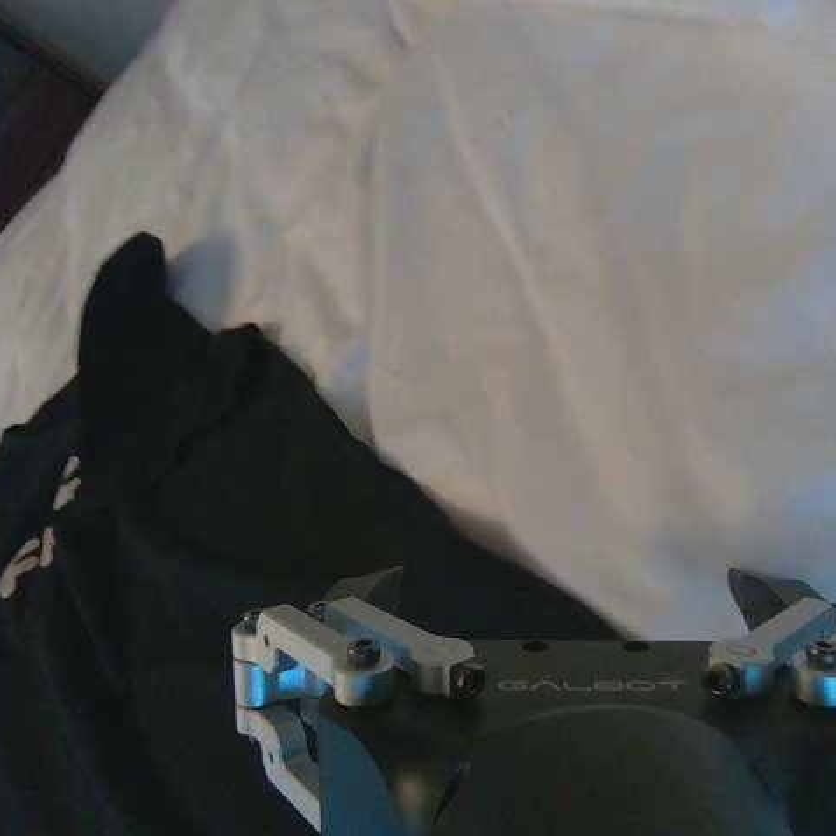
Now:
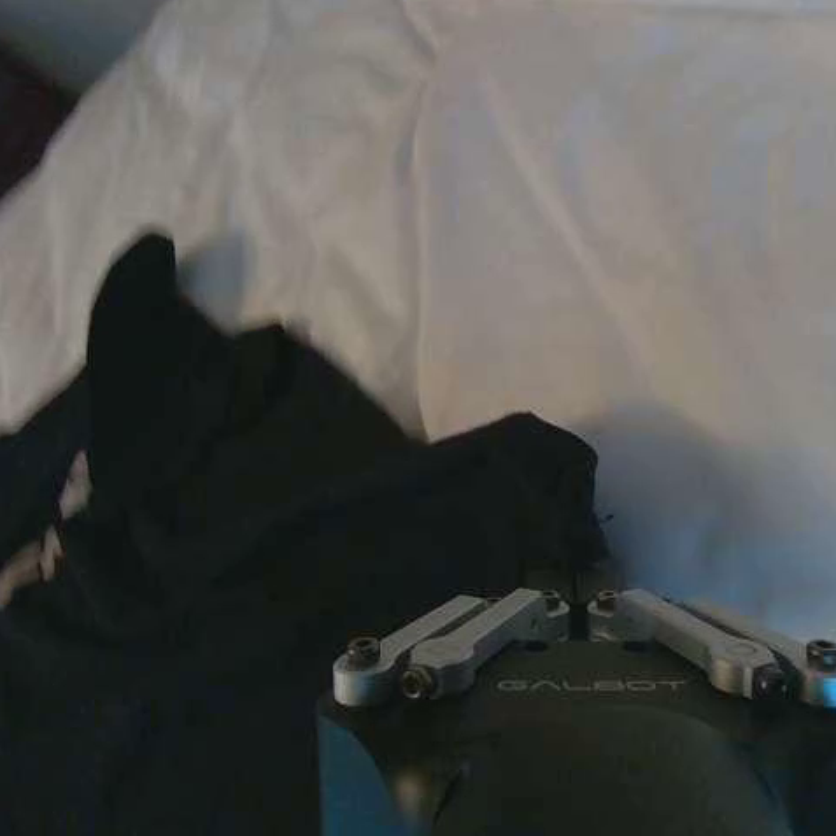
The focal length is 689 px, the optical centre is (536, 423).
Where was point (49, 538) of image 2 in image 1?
[47, 538]
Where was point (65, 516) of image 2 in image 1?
[58, 515]
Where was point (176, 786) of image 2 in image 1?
[140, 770]
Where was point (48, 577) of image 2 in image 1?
[45, 569]
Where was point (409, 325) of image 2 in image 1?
[364, 330]
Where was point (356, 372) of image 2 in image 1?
[316, 376]
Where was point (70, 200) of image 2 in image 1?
[86, 200]
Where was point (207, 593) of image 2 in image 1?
[175, 589]
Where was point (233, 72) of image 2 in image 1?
[228, 73]
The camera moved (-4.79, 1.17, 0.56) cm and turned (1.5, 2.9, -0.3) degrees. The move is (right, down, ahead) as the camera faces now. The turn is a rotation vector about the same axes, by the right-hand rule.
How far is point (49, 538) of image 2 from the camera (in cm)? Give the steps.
In image 1: (47, 538)
Lens distortion: small
With the camera's turn undone = (47, 538) rotated by (-1.5, -2.9, 0.3) degrees = (-11, 559)
Disparity in x = -11 − 49 = -60 px
Pixels from centre = -11 − 536 = -547 px
Depth = (focal length × move right − pixels from centre × move ahead) ÷ disparity = (689 × (-4.79) − (-547) × 0.56) ÷ (-60) = (-3300.31 − (-306.32)) ÷ (-60) = -2993.99 ÷ (-60) = 49.9 cm
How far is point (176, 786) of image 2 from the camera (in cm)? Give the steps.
In image 1: (140, 770)
Lens distortion: small
With the camera's turn undone = (140, 770) rotated by (-1.5, -2.9, 0.3) degrees = (84, 802)
Disparity in x = 84 − 176 = -92 px
Pixels from centre = 84 − 536 = -452 px
Depth = (focal length × move right − pixels from centre × move ahead) ÷ disparity = (689 × (-4.79) − (-452) × 0.56) ÷ (-92) = (-3300.31 − (-253.12)) ÷ (-92) = -3047.19 ÷ (-92) = 33.1 cm
